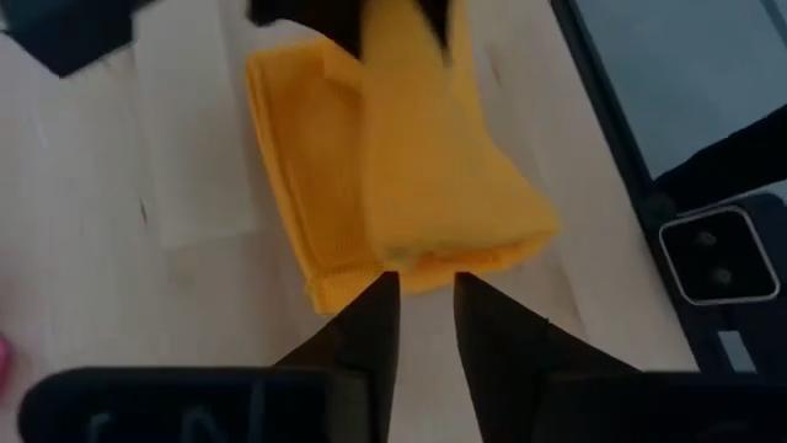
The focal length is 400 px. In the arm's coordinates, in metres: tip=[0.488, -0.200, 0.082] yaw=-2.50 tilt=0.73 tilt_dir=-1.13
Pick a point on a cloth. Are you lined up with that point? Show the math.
Cloth: pixel (406, 198)
Spot straight below the gripper: (389, 327)
Gap right in the picture ≈ -0.007 m (as if seen from straight overhead; perspective puts the point's pixel right of the landing spot)
Gap up in the picture ≈ 0.031 m
Picture right, in the arm's axes = (cos(yaw), sin(yaw)) = (cos(-2.50), sin(-2.50)) = (-0.801, -0.598)
Picture up, in the arm's axes = (-sin(yaw), cos(yaw)) = (0.598, -0.801)
Move = gap right × picture right + gap up × picture up = -0.007 × (-0.801, -0.598) + 0.031 × (0.598, -0.801) = (0.024, -0.021) m
Goal = tip + move = (0.488, -0.200) + (0.024, -0.021) = (0.512, -0.221) m
Length of the move = √(0.024² + (-0.021)²) = 0.032 m
Lined up (within 0.02 m)? 0.032 ≥ 0.02, so no
